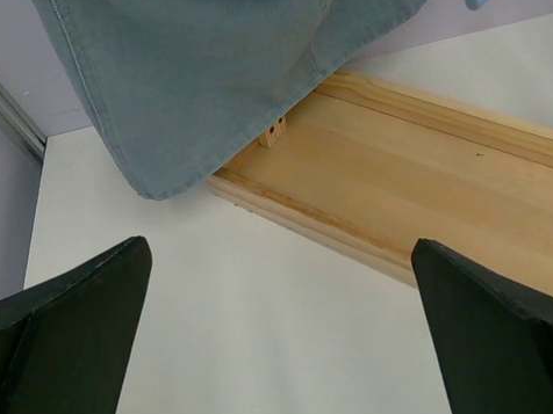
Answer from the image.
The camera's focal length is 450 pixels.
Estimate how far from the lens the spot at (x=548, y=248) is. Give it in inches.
19.0
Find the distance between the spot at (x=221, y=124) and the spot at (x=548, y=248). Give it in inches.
15.0
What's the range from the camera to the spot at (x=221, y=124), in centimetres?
49.6
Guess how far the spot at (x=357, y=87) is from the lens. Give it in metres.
0.622
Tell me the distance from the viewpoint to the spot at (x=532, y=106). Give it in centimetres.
60.1
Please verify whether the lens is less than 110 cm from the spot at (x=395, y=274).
Yes
